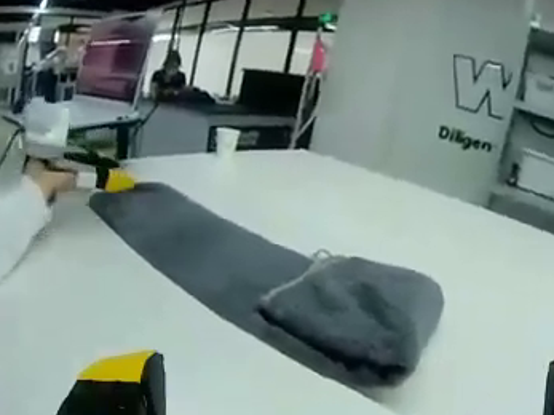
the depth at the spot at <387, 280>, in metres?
About 0.361 meters.
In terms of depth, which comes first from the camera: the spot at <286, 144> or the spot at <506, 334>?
The spot at <506, 334> is in front.
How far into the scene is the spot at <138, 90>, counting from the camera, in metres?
Somewhere near 0.693 meters.
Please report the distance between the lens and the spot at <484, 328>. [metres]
It's about 0.348 meters away.
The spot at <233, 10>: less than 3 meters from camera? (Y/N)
N
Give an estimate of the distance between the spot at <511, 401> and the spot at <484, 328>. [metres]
Around 0.132 meters, point to point.
